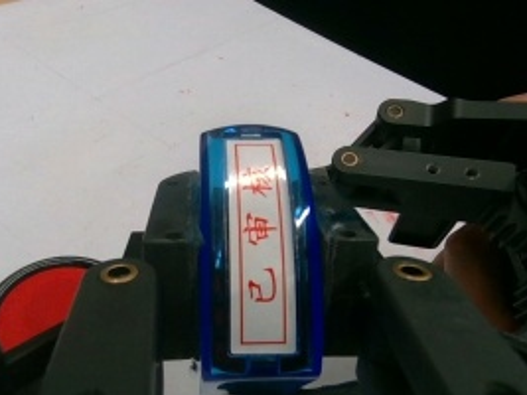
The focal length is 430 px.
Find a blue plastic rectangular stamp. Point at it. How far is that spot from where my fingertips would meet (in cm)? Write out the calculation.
Where the fingertips would meet: pixel (240, 218), depth: about 10.8 cm
Blue plastic rectangular stamp: pixel (259, 251), depth: about 8.8 cm
Ahead = object depth - fingertip depth = 8.8 - 10.8 = -2.0 cm
Right of the fingertips: about 0.3 cm
Down from the fingertips: about 0.8 cm
Total distance = sqrt(ahead^2 + right^2 + down^2) = sqrt((-2.0)^2 + 0.3^2 + 0.8^2) = 2.2 cm
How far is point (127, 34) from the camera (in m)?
0.380
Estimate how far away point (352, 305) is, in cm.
8.8
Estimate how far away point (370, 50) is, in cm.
56.0
